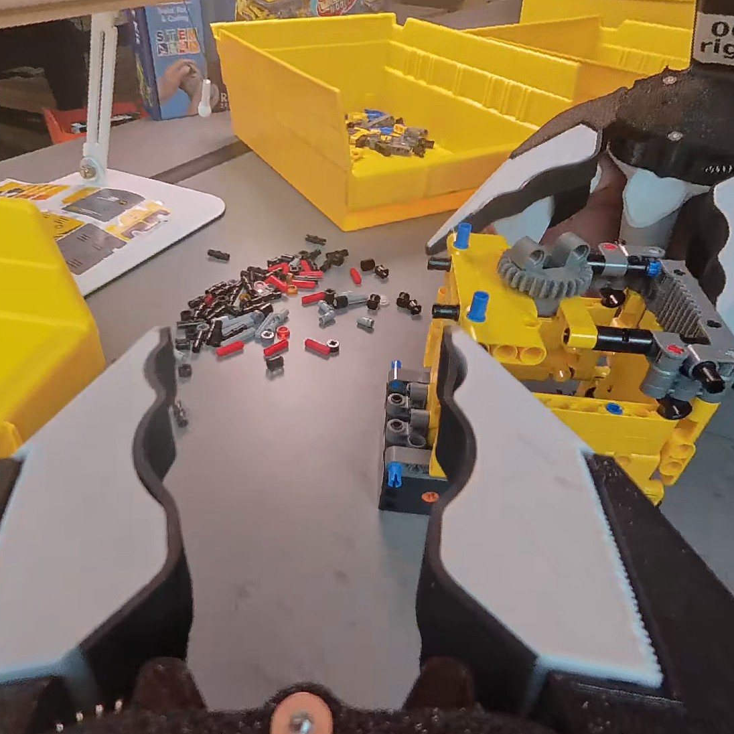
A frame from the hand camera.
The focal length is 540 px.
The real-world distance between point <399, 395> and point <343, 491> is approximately 4.8 centimetres.
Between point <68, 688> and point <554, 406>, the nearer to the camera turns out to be point <68, 688>.
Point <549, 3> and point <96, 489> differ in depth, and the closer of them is point <96, 489>.
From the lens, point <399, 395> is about 23.6 centimetres away.
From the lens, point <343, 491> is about 23.4 centimetres away.
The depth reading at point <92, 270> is 35.1 centimetres.
